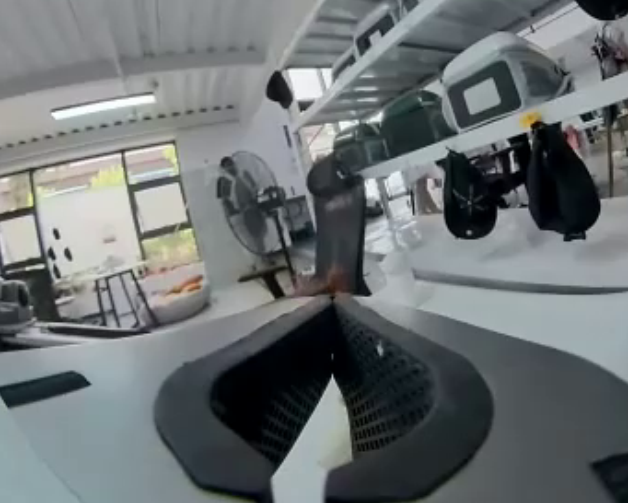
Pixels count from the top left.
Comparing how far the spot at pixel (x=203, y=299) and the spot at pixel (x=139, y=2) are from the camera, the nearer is the spot at pixel (x=139, y=2).
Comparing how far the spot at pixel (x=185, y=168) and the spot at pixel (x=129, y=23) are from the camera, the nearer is the spot at pixel (x=129, y=23).
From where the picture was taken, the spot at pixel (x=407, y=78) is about 1.20 meters away.
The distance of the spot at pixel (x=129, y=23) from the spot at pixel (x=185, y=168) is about 2.59 meters.
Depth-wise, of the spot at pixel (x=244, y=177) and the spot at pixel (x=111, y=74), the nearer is the spot at pixel (x=111, y=74).
